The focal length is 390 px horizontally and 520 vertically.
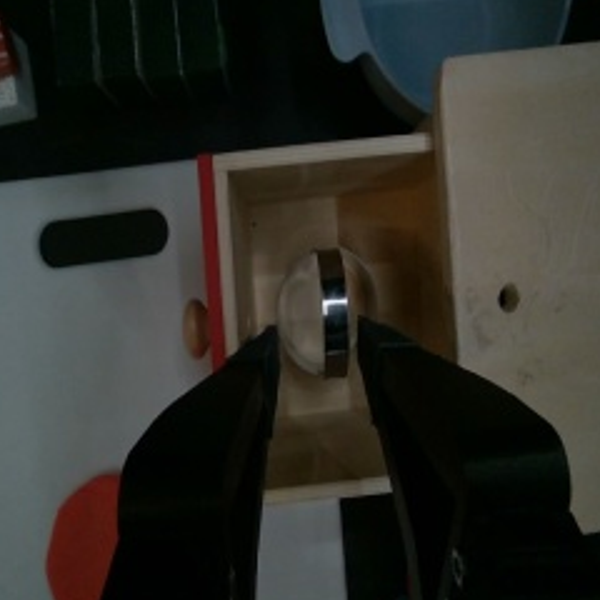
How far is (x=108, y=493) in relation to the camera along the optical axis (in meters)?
0.246

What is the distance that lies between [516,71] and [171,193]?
19.8 centimetres

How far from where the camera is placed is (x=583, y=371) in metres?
0.168

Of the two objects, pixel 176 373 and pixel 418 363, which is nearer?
pixel 418 363

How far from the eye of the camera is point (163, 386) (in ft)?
0.827

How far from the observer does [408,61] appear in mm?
256

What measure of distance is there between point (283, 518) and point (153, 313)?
5.14 inches

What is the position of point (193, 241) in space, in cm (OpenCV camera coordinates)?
(-6.9, -2.9, 25.3)

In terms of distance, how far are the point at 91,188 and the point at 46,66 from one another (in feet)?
0.232

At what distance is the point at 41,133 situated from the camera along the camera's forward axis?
0.255m

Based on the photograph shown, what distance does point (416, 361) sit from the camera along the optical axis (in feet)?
0.343

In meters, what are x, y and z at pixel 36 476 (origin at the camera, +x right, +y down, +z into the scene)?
(-0.169, 0.085, 0.249)

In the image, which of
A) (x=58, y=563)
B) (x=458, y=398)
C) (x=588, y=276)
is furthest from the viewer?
(x=58, y=563)

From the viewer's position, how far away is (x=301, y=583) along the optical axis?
25.5 centimetres

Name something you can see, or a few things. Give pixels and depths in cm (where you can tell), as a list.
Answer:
- blue-grey bowl [453, 28]: 25.9 cm
- round metal cutter [323, 313]

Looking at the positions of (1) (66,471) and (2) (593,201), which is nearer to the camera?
(2) (593,201)

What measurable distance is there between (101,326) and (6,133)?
11.6cm

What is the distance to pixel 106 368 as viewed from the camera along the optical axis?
0.251 metres
